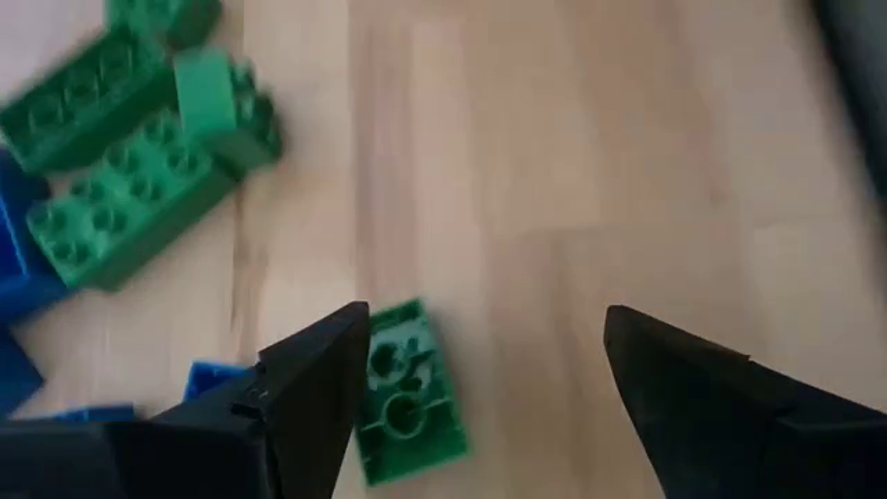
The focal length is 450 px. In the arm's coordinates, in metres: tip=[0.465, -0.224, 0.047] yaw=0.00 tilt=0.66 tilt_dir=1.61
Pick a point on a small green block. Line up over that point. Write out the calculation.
Small green block: pixel (409, 395)
Going straight down, the gripper lands at: (481, 351)
Error right in the picture: about -0.023 m
Error up in the picture: about -0.014 m
Picture right, in the arm's axes = (cos(yaw), sin(yaw)) = (cos(0.00), sin(0.00)) = (1.000, 0.000)
Picture up, in the arm's axes = (-sin(yaw), cos(yaw)) = (0.000, 1.000)
Move = error right * picture right + error up * picture up = -0.023 * (1.000, 0.000) + (-0.014) * (0.000, 1.000) = (-0.023, -0.014) m
New position = tip + move = (0.465, -0.224) + (-0.023, -0.014) = (0.442, -0.238) m
Length of the move = sqrt((-0.023)^2 + (-0.014)^2) = 0.027 m
Lined up before moving (within 0.02 m)? 0.027 >= 0.02, so no
